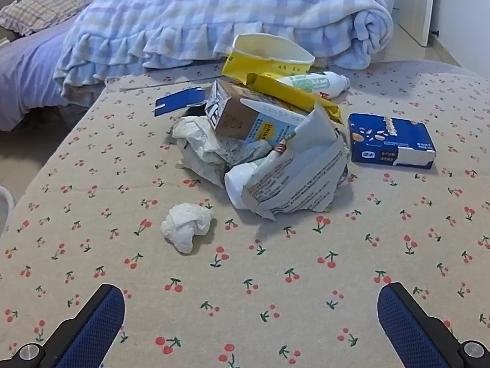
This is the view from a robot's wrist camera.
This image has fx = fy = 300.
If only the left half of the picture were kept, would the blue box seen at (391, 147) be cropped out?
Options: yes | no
yes
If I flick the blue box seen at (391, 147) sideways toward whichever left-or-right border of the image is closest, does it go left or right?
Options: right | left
right
